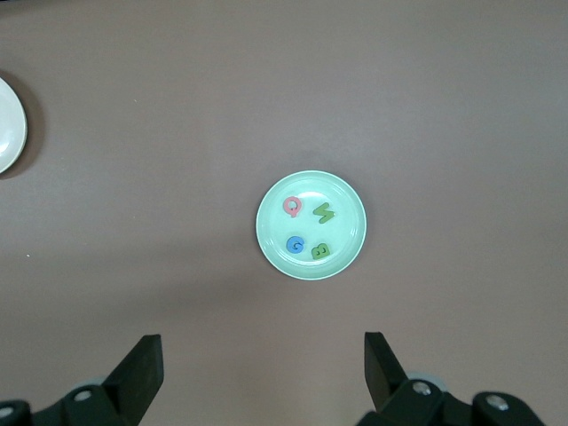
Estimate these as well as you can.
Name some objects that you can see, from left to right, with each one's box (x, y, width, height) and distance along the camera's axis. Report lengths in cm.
1. white plate: [0, 78, 27, 95]; 59.4 cm
2. mint green plate: [256, 170, 111, 110]; 63.4 cm
3. pink letter: [283, 196, 19, 22]; 63.0 cm

